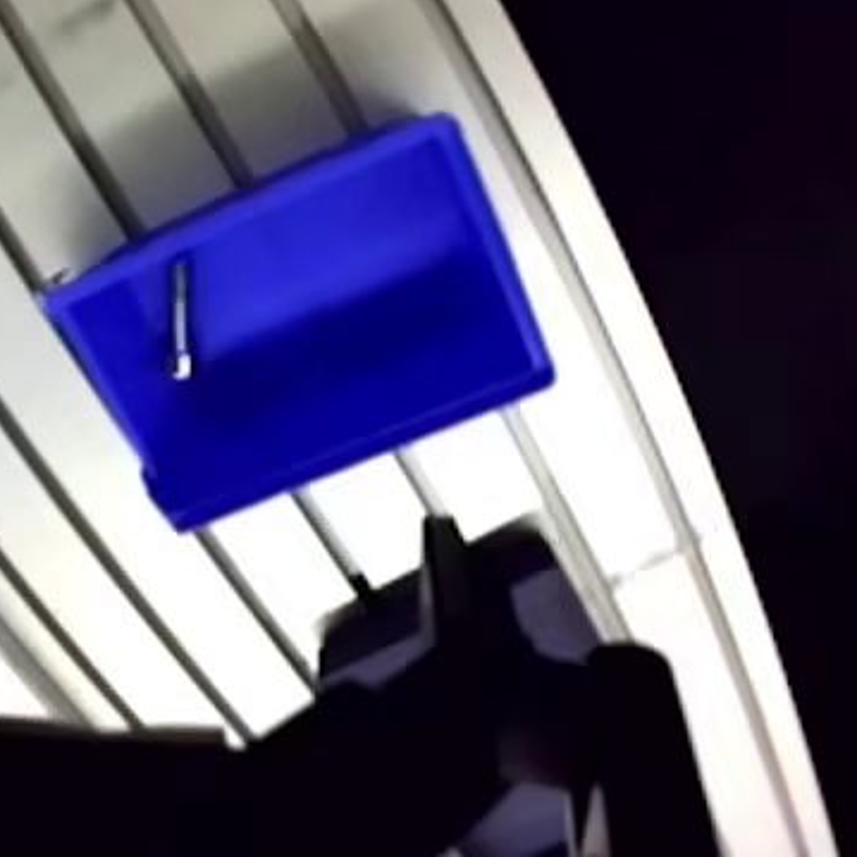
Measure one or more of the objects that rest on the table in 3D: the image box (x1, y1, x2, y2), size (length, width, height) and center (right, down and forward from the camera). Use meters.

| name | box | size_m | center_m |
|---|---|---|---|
| blue plastic bin | [45, 117, 554, 530] | [0.163, 0.104, 0.071] | [-0.052, -0.043, 0.339] |

